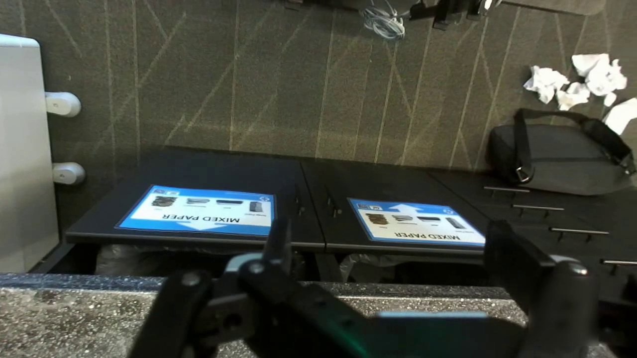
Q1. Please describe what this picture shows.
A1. The picture shows a view past dark gripper parts and a speckled ledge toward black cabinets with blue-and-white mixed paper signs, a black bag, and crumpled white paper on a patterned carpet.

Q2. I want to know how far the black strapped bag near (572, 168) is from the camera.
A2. Roughly 1.20 m

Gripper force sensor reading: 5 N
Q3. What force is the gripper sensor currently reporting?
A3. 5 N

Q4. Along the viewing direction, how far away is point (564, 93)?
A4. Roughly 1.36 m

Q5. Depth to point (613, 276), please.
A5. Roughly 0.78 m

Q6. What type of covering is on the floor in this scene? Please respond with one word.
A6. Carpet

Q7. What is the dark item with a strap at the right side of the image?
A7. It is a black bag with a strap.

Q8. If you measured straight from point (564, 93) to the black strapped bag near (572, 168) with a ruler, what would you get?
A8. Roughly 0.34 m

